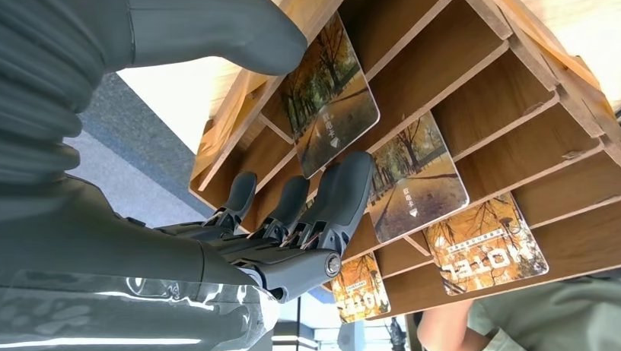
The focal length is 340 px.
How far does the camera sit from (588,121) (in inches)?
4.51

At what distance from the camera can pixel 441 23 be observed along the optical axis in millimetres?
132

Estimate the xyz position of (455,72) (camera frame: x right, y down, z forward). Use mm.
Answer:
(52, -37, 121)

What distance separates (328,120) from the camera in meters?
0.149

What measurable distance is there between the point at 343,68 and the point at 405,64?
0.090 feet

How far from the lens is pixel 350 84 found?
0.138 m

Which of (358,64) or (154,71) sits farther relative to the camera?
(154,71)

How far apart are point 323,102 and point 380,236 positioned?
73 millimetres

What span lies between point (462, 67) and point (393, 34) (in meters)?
0.027

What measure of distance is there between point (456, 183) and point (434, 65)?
0.158ft

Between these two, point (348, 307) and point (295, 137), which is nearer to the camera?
point (295, 137)

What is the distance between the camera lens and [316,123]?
0.510ft

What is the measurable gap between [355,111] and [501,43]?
54 mm

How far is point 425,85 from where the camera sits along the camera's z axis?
13.2cm

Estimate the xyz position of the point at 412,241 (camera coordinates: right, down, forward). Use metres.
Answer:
(0.057, 0.038, 0.192)

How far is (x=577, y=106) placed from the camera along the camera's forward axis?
0.113 metres

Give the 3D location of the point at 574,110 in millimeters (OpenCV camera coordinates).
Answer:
(89, -22, 113)

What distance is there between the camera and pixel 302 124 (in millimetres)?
164

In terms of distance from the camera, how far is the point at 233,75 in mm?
227

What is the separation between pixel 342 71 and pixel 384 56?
0.89 inches
